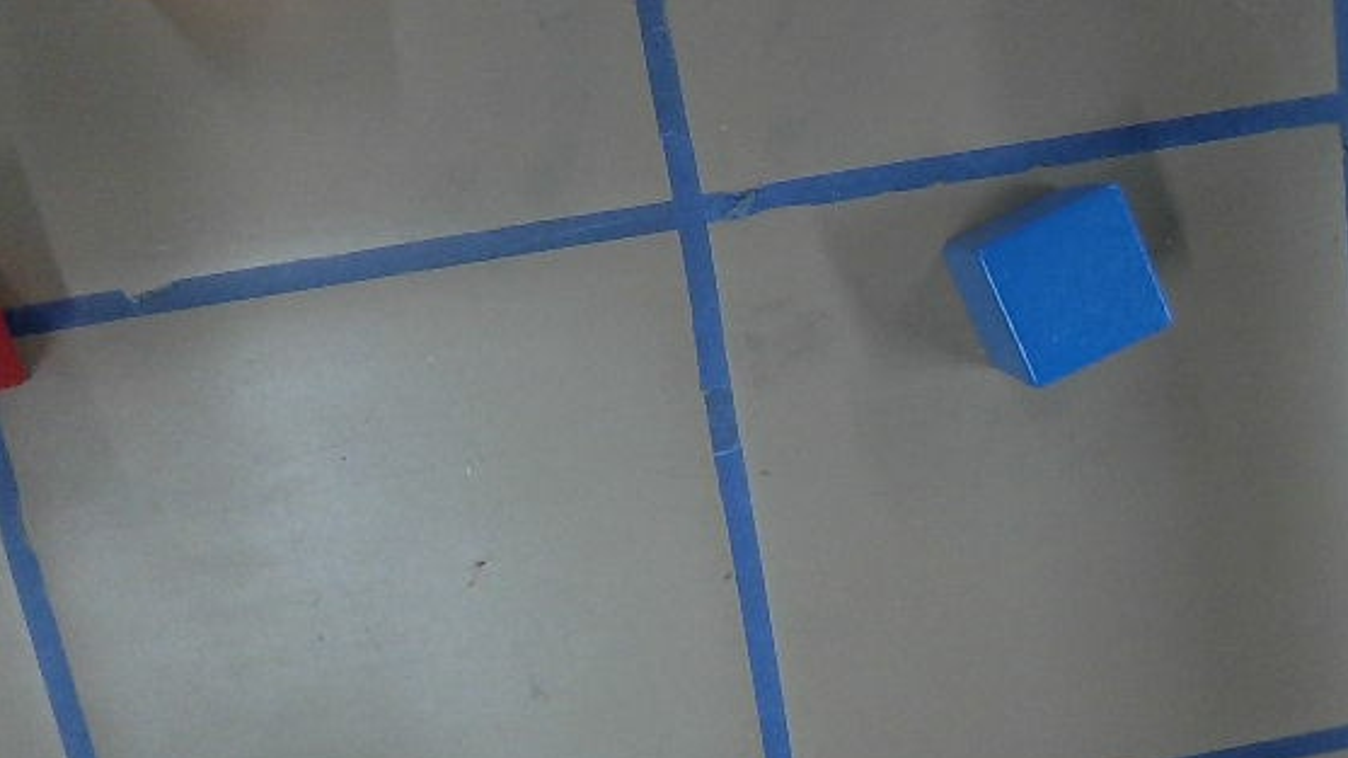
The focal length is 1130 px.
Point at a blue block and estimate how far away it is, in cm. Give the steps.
Location: (1058, 289)
Edges: (975, 322), (1144, 248)
Apparent span = sqrt((1144 - 975)**2 + (322 - 248)**2) = 184 px
Physical span ~ 5.9 cm
Distance = focal length * physical span / apparent span = 1130 * 5.9 / 184 = 36.2 cm
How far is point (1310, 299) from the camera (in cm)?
40.8
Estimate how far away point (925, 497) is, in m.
0.410
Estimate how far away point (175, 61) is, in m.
0.363
